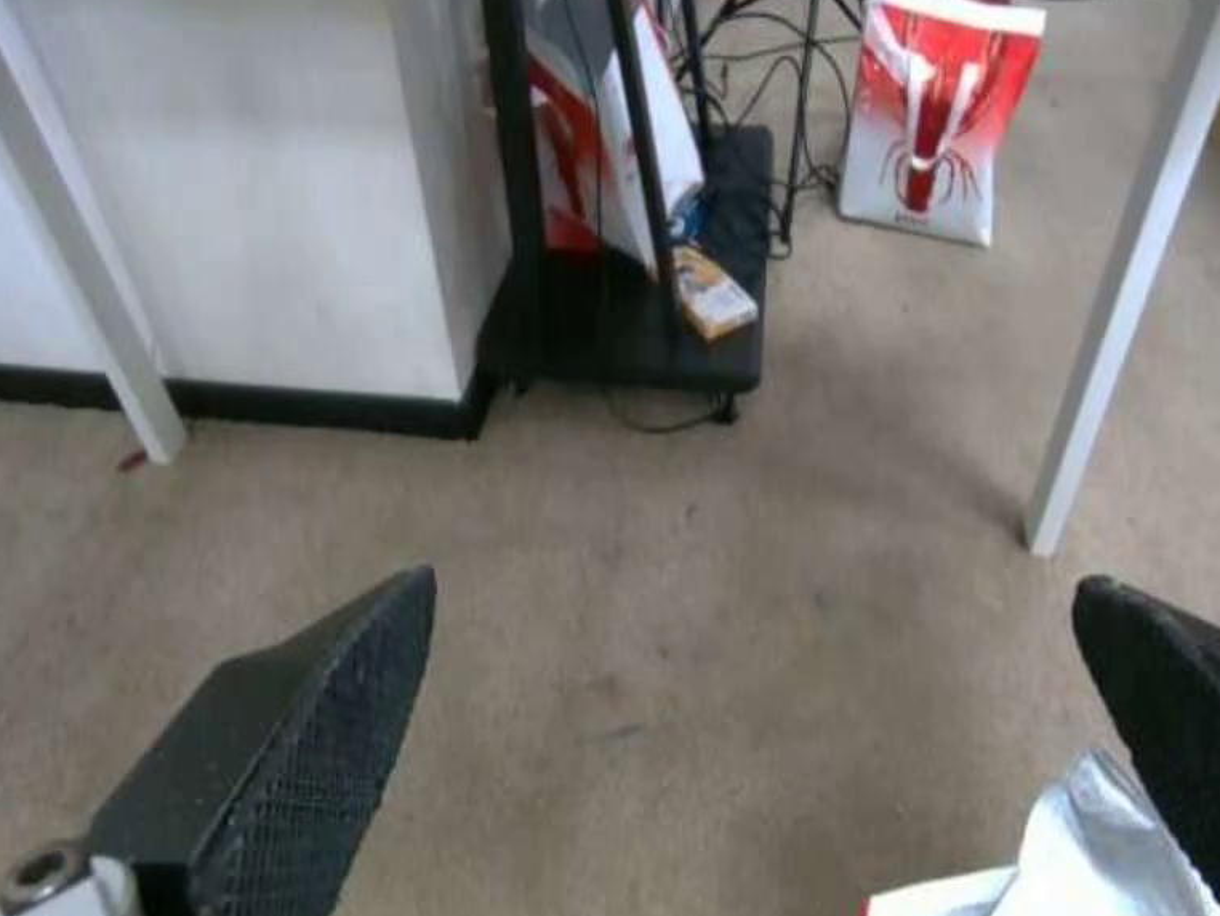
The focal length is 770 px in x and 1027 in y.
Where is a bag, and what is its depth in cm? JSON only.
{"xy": [947, 61], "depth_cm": 134.7}
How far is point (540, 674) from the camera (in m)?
0.905
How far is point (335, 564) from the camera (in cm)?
100.1
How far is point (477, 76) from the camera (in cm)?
109.9
